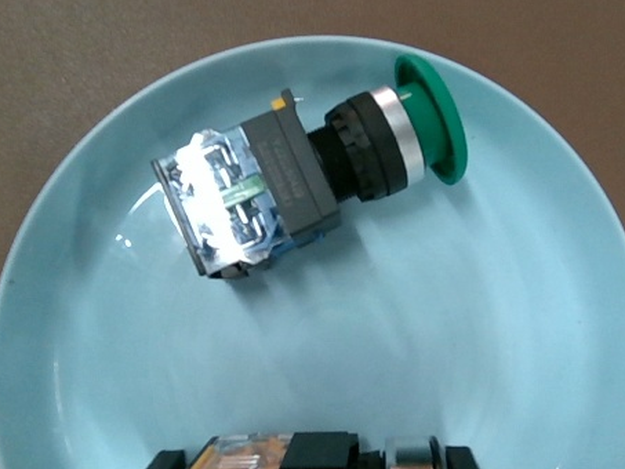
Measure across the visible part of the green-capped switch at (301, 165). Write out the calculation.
Real span ≈ 7.9 cm
Opposite edges: (177, 220), (452, 100)
Apparent span = √((452 − 177)² + (220 − 100)²) = 300 px
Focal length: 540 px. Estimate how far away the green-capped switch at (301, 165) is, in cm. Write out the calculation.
Distance = focal length × real span ÷ apparent span = 540 × 7.9 ÷ 300 = 14.2 cm
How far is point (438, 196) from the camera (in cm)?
16.7
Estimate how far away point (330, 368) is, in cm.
16.4
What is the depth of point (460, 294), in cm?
16.8
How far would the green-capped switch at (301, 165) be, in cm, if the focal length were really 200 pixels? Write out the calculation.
Distance = focal length × real span ÷ apparent span = 200 × 7.9 ÷ 300 = 5.3 cm
